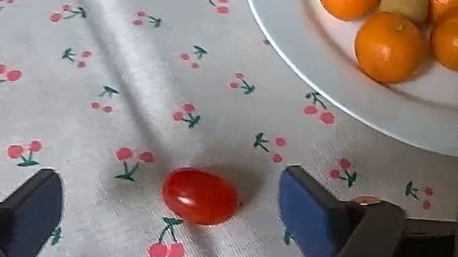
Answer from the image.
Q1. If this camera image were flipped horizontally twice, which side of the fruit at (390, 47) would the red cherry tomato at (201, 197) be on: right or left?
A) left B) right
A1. A

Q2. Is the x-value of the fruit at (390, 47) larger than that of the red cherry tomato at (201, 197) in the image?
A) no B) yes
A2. B

